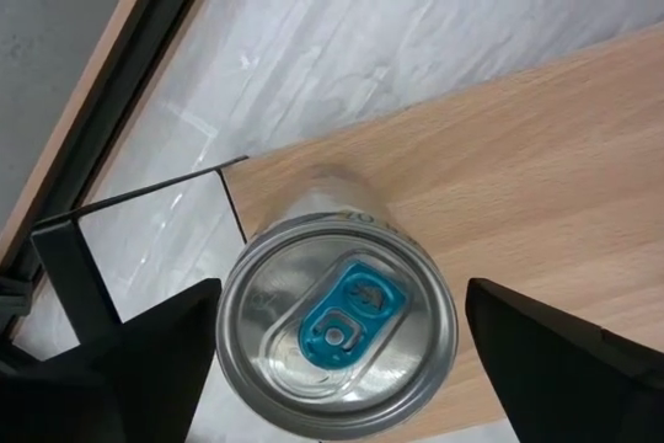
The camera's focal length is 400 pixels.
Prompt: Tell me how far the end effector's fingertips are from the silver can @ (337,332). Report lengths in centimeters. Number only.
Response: 3.0

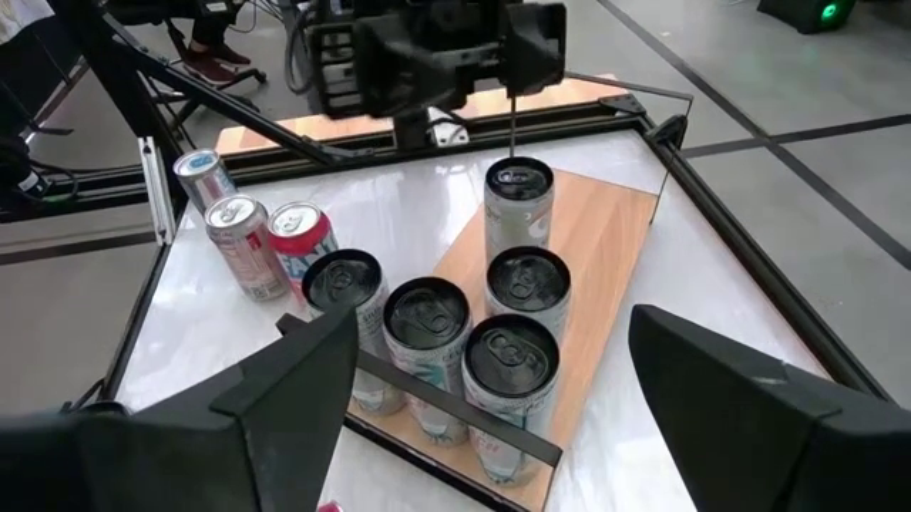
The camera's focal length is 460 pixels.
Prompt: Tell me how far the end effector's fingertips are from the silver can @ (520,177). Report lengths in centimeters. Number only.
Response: 27.5

